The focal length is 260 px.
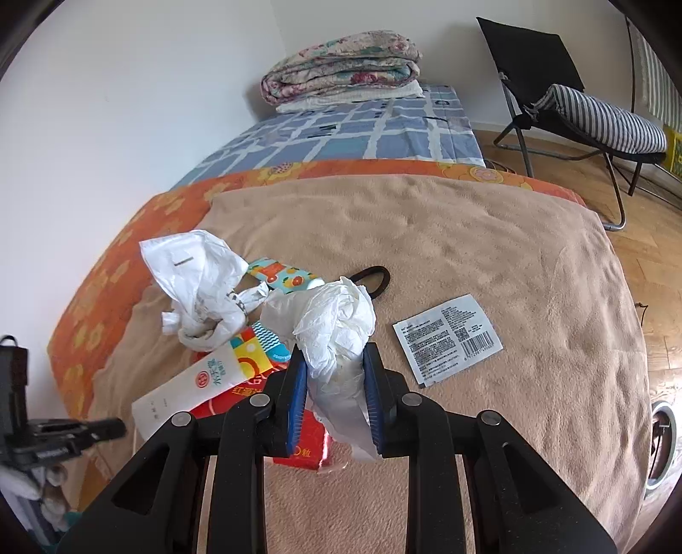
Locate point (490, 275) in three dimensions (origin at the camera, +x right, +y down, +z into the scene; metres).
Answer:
(0.149, -0.008, 0.221)

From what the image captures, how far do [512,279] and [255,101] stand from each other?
143.6 centimetres

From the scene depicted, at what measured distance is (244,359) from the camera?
187mm

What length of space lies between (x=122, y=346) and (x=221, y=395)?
23.1 centimetres

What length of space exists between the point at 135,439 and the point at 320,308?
0.27 meters

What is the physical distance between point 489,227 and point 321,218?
8.13 inches

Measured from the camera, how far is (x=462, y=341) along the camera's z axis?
0.618 feet

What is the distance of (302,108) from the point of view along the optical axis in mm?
1014

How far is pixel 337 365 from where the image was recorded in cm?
10.2

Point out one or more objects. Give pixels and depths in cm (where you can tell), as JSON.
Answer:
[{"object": "red wrapper", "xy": [307, 443], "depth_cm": 14.9}, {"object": "black hair tie", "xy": [375, 277]}, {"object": "blanket", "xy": [490, 256], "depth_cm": 23.4}, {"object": "black folding chair", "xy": [534, 60]}, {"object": "crumpled white tissue wad", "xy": [337, 324], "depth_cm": 10.7}, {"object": "white tube-shaped packet", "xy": [192, 384], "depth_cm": 18.0}]

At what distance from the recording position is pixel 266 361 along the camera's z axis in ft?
0.62

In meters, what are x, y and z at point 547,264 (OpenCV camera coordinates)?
(0.224, -0.020, 0.210)

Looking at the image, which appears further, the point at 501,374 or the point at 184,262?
the point at 184,262

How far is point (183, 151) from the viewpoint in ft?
2.66

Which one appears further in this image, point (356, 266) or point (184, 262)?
point (356, 266)

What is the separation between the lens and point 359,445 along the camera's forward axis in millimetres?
111

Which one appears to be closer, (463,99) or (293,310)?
(293,310)

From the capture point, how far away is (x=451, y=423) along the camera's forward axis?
0.222 ft
